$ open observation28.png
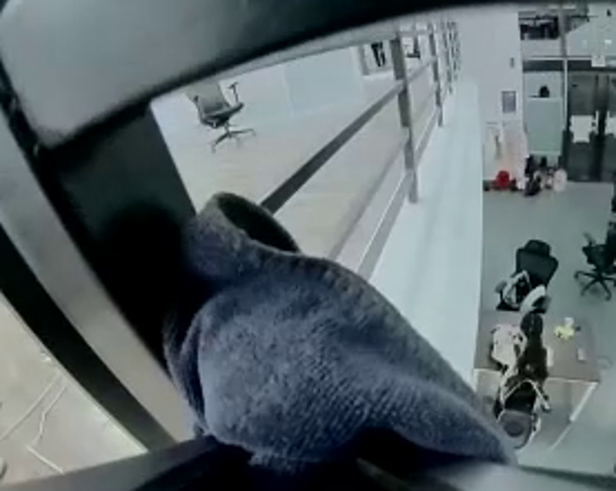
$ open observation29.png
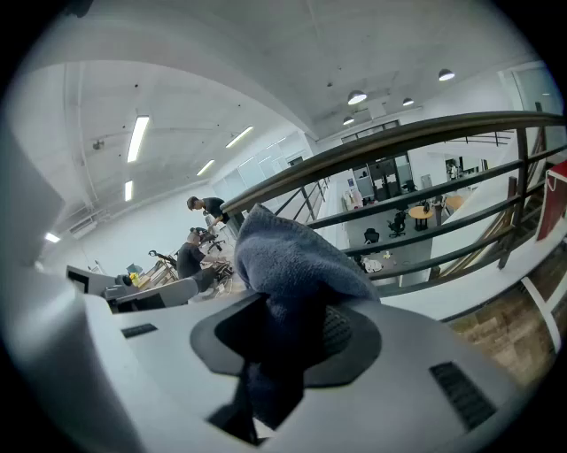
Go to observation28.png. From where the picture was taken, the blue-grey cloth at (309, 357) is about 0.3 ft away.
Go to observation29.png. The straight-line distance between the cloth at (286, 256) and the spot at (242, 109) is 18.3 ft.
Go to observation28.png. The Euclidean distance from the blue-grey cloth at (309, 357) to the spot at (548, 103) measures 28.3 ft.
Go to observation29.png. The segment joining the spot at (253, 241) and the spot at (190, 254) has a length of 7.8 ft.
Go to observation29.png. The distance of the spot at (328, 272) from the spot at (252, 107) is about 18.6 ft.
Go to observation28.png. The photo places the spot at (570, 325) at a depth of 10.1 ft.
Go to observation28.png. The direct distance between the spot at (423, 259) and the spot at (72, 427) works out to 4.6 ft.
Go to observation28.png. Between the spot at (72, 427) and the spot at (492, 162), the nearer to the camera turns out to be the spot at (72, 427).
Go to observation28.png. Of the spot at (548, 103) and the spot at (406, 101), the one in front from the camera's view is the spot at (406, 101).
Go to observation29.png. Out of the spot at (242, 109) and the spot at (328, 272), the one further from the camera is the spot at (242, 109).
